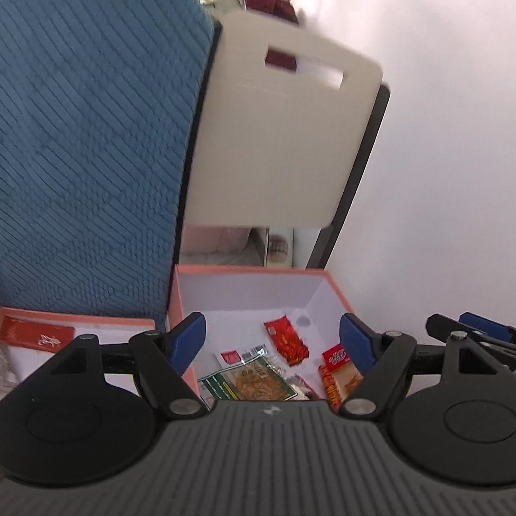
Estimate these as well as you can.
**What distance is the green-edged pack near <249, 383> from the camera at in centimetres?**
It's 44.1 centimeters away.

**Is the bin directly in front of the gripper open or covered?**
The bin is open at the top.

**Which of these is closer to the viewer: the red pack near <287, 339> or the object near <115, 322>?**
The object near <115, 322> is nearer the lens.

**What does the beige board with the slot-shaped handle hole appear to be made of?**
Apparently plastic.

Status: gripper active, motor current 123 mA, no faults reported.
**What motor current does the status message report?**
123 mA.

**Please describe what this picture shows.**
A black gripper with blue-padded fingers is positioned before an open white bin with a pinkish-orange rim that holds several small packets, with a textured blue surface to the left and a beige board with a slot-shaped handle hole above.

